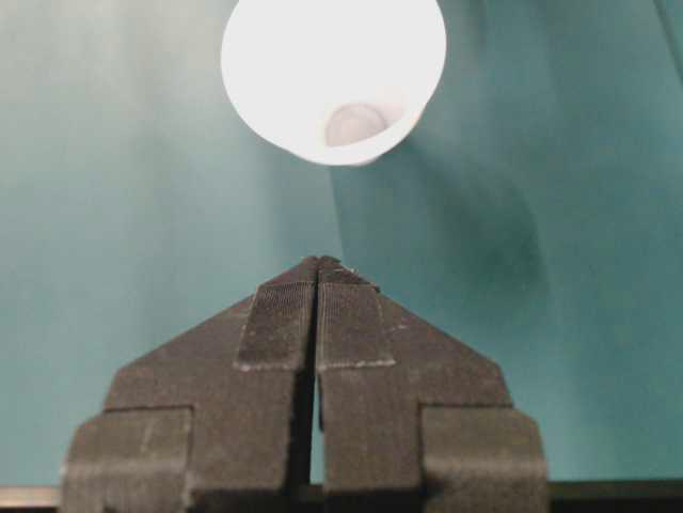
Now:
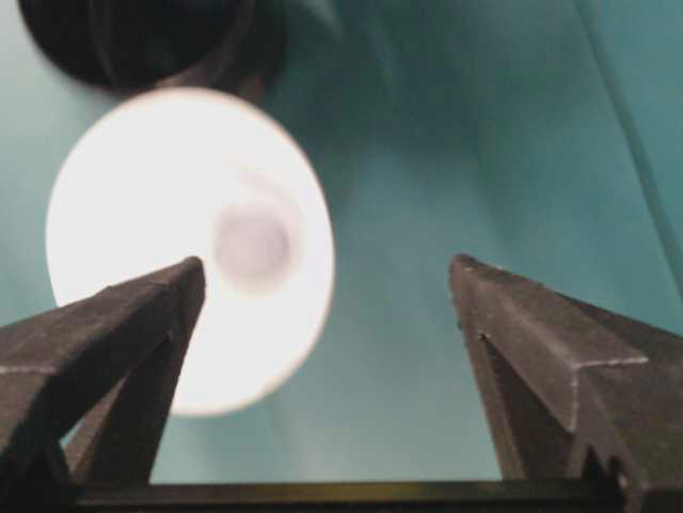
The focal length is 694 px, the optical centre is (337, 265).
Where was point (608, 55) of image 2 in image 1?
[660, 20]
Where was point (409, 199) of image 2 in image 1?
[483, 109]
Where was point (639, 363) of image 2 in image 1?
on the gripper
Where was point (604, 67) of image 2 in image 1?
[656, 29]
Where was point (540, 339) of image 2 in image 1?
on the gripper
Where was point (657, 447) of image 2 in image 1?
on the gripper
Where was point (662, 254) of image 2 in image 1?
out of view
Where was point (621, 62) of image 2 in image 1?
[670, 27]
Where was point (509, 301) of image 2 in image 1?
on the gripper
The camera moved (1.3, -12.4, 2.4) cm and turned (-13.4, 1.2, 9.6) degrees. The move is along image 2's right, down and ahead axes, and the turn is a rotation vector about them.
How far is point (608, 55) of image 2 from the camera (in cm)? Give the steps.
Same point in image 1: (660, 20)
Lens distortion: small
Corrected for the turn = (660, 20) rotated by (13.4, -1.2, -9.6) degrees = (618, -238)
Shift in y = -238 - 55 = -293 px
Pixels from centre = -238 - 265 = -503 px
Depth = (focal length * move down - pixels from centre * move ahead) / shift = (694 * (-12.4) - (-503) * 2.4) / (-293) = (-8605.6 - (-1207.2)) / (-293) = -7398.4 / (-293) = 25.3 cm
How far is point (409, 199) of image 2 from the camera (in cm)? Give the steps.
Same point in image 1: (483, 109)
Lens distortion: small
Corrected for the turn = (483, 109) rotated by (13.4, -1.2, -9.6) degrees = (436, -97)
Shift in y = -97 - 199 = -296 px
Pixels from centre = -97 - 265 = -362 px
Depth = (focal length * move down - pixels from centre * move ahead) / shift = (694 * (-12.4) - (-362) * 2.4) / (-296) = (-8605.6 - (-868.8)) / (-296) = -7736.8 / (-296) = 26.1 cm
